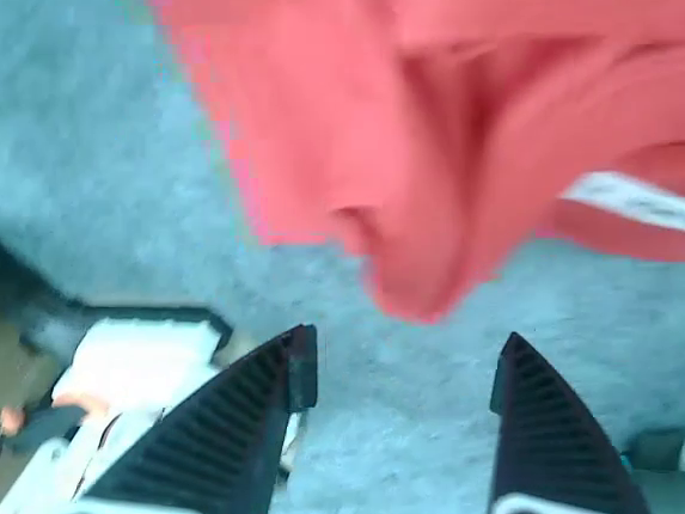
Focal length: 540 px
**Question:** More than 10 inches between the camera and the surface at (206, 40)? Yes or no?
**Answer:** No

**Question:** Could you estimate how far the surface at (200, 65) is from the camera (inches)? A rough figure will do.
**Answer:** 6 inches.

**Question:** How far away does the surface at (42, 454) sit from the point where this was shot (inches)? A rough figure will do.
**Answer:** 10 inches, roughly.

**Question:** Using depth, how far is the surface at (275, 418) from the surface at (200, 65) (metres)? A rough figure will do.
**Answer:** About 0.11 metres apart.

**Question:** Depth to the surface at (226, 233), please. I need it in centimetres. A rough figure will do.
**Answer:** The depth is 20 centimetres.

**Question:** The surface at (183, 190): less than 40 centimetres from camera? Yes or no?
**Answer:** Yes

